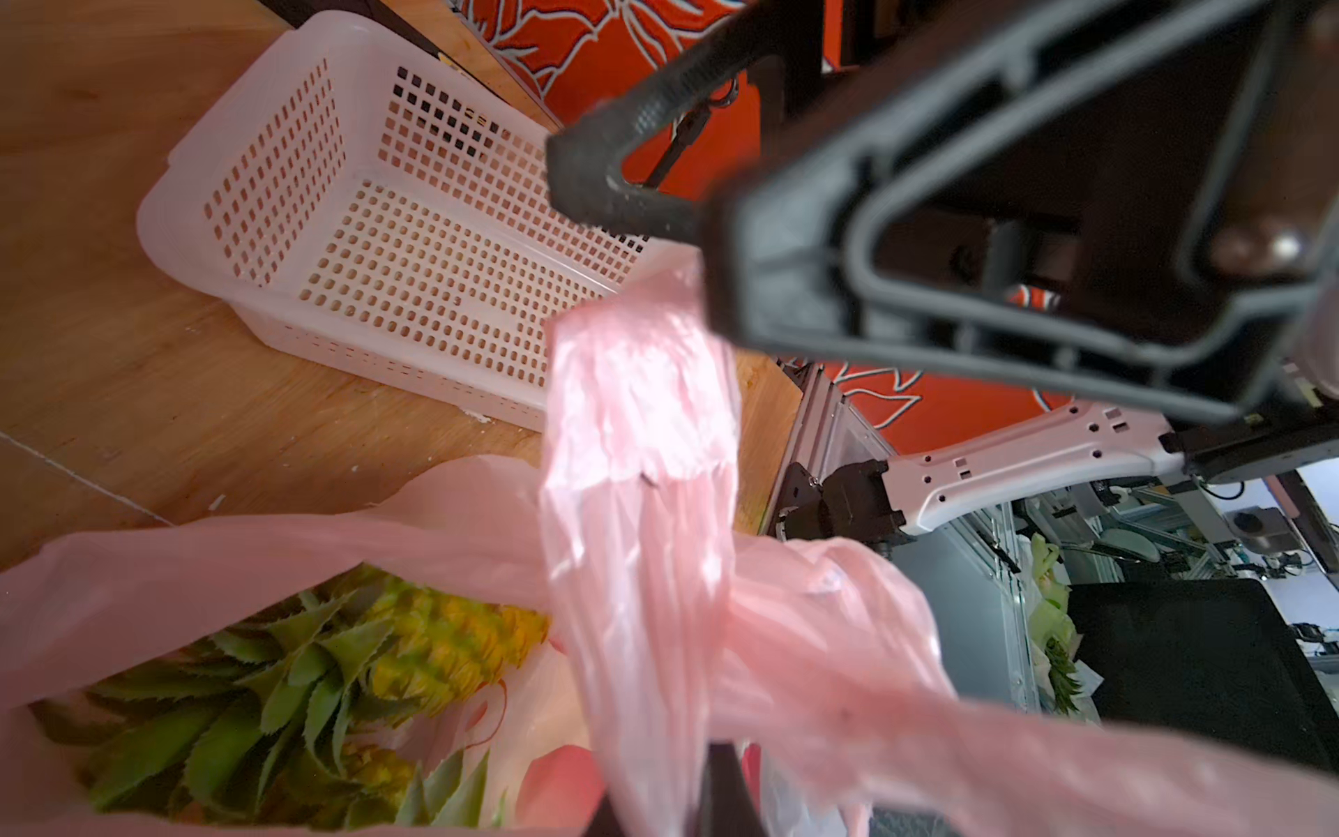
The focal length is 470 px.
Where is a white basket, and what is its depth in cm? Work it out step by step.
Pixel: (346, 204)
Edge pixels: (310, 359), (488, 92)
Size in the image = √((488 - 310)² + (359 - 92)²) = 321 px
True size ≈ 25.5 cm
Depth = focal length · true size / size in the image = 470 · 25.5 / 321 = 37.3 cm
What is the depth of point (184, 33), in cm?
37.9
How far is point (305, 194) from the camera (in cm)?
34.5
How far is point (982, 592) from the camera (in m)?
0.78
